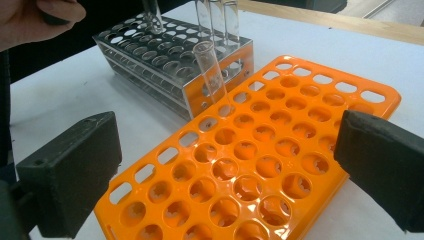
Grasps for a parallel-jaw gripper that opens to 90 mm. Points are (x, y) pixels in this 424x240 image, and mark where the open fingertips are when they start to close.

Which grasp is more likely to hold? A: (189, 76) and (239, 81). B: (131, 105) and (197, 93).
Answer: A

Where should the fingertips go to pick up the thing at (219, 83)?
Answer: [[189, 86], [236, 74]]

